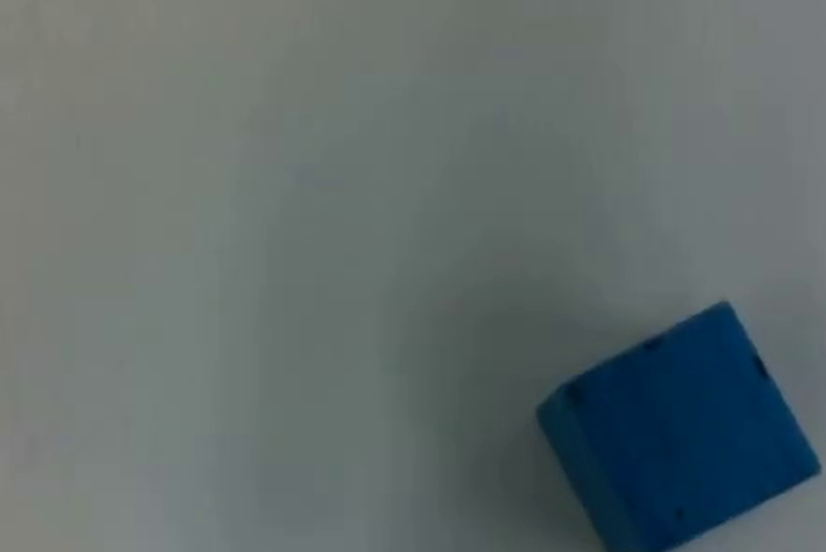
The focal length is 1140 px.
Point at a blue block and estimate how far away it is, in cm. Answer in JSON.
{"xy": [677, 427], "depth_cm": 29.1}
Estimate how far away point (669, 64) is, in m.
0.35
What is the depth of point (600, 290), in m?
0.34
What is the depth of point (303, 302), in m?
0.35
